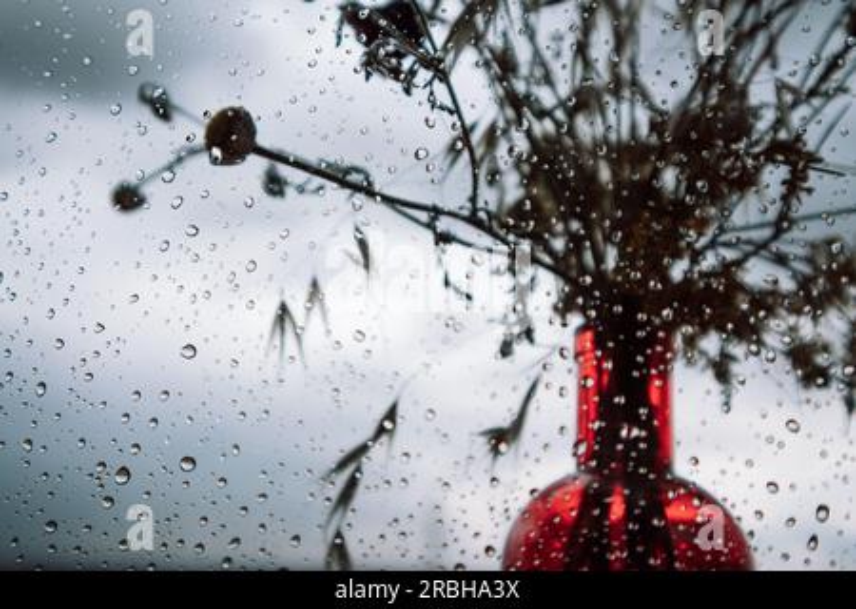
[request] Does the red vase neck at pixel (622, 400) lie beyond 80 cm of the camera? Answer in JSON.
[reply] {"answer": false}
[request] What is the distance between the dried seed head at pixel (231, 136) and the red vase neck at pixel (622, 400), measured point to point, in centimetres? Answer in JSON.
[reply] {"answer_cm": 19.6}
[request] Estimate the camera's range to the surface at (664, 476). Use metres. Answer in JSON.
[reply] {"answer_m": 0.555}
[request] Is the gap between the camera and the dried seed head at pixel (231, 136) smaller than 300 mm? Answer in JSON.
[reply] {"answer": false}
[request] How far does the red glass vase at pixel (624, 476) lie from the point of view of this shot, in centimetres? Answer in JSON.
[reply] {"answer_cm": 55.4}
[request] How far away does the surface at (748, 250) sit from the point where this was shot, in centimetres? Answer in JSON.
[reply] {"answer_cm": 58.8}
